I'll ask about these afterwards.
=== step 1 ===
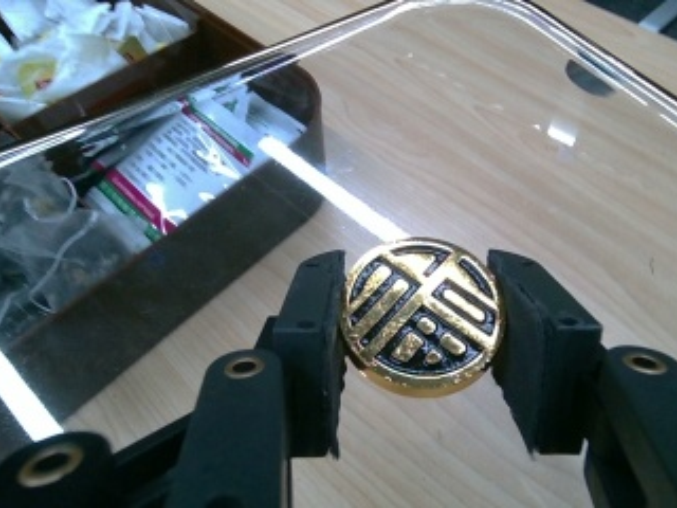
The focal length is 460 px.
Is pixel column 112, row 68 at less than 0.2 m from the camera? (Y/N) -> N
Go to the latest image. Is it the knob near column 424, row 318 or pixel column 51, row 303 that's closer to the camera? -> knob near column 424, row 318
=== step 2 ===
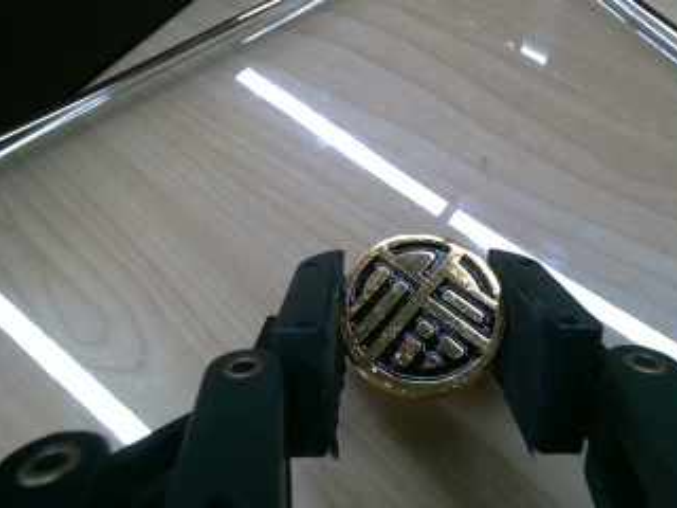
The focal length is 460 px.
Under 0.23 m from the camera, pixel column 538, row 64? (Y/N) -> Y
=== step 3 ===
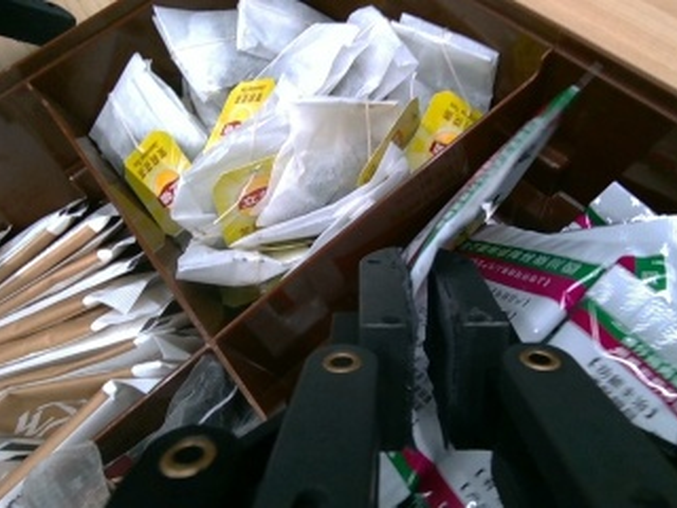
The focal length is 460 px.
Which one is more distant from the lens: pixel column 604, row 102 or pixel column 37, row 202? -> pixel column 37, row 202
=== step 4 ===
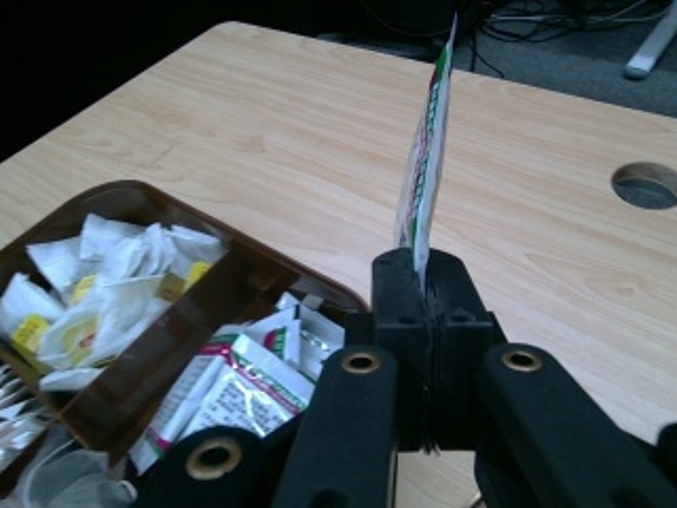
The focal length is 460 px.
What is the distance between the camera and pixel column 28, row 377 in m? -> 0.257
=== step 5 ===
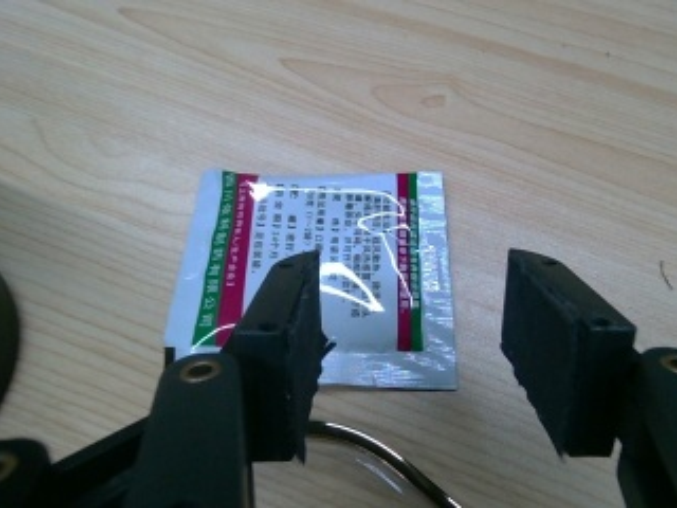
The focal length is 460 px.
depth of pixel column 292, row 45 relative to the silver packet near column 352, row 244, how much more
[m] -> 0.044
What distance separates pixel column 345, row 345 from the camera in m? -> 0.132
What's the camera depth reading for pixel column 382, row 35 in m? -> 0.189
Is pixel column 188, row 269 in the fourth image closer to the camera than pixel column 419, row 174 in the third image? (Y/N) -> N
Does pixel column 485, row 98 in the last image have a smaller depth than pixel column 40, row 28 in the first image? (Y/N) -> Y
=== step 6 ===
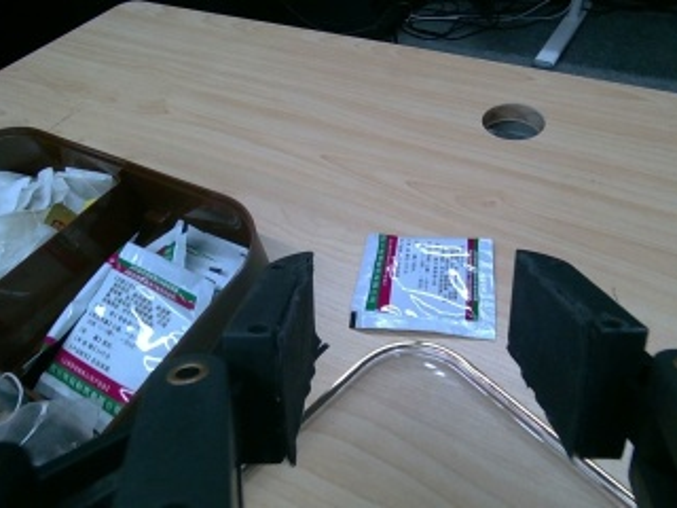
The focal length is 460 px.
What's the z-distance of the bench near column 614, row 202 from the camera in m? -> 0.297
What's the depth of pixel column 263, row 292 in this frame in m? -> 0.084
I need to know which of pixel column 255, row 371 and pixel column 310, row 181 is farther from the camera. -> pixel column 310, row 181
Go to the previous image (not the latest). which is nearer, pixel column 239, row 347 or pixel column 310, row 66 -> pixel column 239, row 347
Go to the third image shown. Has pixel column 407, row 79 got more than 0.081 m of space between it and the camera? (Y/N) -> Y
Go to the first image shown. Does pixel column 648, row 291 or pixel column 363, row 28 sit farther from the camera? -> pixel column 363, row 28
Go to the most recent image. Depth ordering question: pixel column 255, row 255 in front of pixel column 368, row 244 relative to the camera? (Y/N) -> Y
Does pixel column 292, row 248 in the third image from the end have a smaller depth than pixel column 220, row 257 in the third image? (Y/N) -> N
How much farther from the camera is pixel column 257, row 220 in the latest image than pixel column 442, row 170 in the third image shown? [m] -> 0.204
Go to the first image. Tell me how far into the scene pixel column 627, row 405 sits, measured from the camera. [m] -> 0.057
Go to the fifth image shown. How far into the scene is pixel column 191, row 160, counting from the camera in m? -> 0.166
